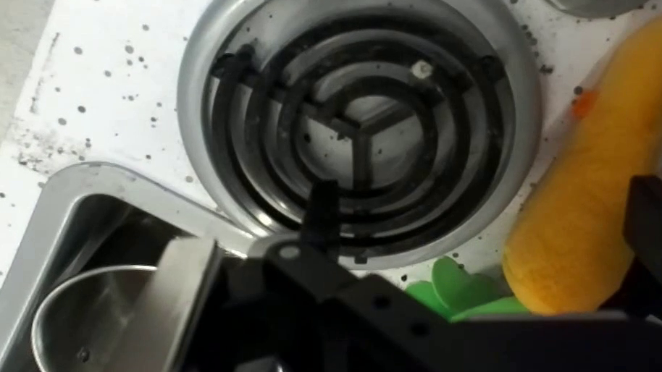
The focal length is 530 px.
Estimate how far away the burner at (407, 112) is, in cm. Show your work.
Real size ~ 13.4 cm
Opposite edges: (190, 39), (534, 156)
Apparent size = sqrt((534 - 190)**2 + (156 - 39)**2) = 363 px
Depth = focal length * real size / apparent size = 530 * 13.4 / 363 = 19.6 cm
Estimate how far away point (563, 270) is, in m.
0.19
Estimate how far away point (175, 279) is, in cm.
10.4
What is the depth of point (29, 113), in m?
0.21
